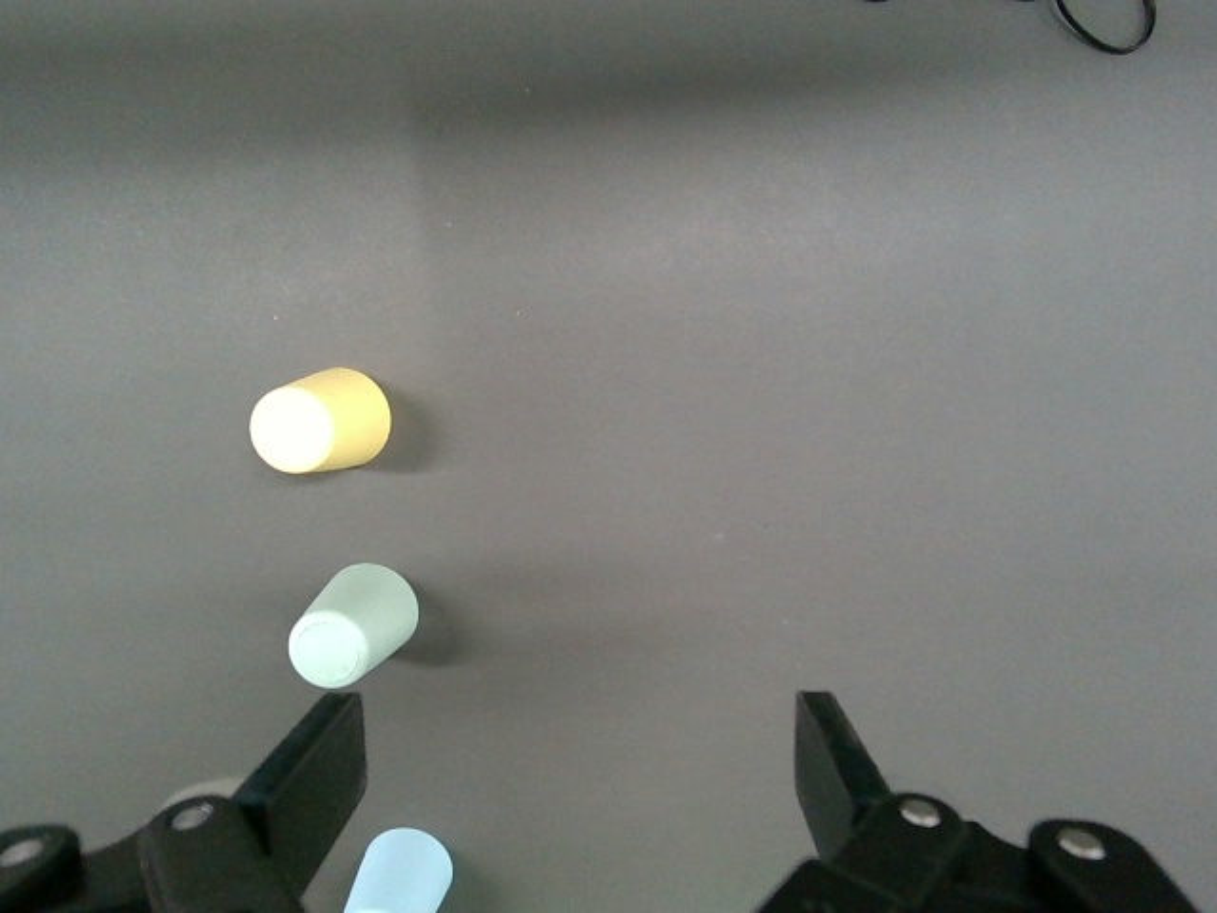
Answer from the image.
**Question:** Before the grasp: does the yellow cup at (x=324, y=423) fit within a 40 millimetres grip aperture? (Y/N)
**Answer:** N.

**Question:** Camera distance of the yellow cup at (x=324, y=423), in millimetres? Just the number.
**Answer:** 480

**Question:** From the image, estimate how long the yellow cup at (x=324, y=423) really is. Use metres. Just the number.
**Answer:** 0.099

